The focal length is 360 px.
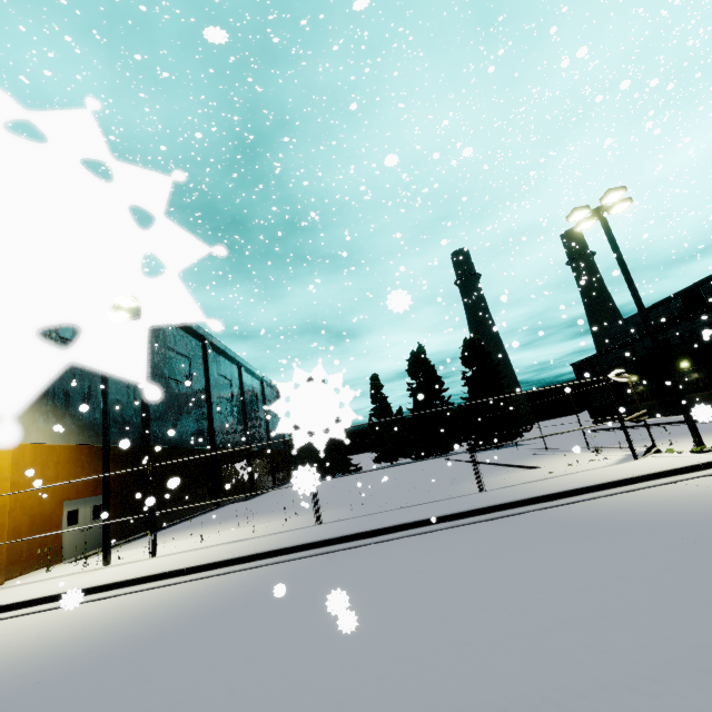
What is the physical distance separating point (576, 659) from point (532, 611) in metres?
1.06

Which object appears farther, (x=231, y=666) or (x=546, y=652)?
(x=231, y=666)

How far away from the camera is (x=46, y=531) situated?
14844 mm

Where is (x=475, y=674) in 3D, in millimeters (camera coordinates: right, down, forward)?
(1169, 3114, 3479)

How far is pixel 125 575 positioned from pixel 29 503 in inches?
317

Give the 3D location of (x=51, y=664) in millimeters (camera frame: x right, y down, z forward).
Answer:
(-4848, 4919, 5672)

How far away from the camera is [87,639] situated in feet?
21.2

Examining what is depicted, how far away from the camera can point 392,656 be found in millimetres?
4059

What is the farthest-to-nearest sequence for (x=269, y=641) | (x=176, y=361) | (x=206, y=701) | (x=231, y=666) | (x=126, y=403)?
(x=176, y=361) → (x=126, y=403) → (x=269, y=641) → (x=231, y=666) → (x=206, y=701)

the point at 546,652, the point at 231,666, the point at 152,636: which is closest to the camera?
the point at 546,652

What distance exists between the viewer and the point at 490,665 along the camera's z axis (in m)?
3.56

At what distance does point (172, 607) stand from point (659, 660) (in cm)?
800

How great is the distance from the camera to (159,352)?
26.6m

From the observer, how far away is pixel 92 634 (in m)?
6.65

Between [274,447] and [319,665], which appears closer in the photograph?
[319,665]

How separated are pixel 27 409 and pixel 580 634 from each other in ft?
64.9

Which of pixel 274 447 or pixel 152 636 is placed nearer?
pixel 152 636

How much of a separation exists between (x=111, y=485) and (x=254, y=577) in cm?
1537

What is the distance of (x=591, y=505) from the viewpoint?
8.70m

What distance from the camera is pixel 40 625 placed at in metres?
7.83

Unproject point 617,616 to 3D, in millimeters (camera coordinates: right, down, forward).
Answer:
(2912, 2900, 3957)

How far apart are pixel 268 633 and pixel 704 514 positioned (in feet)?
26.1

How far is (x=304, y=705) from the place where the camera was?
351cm
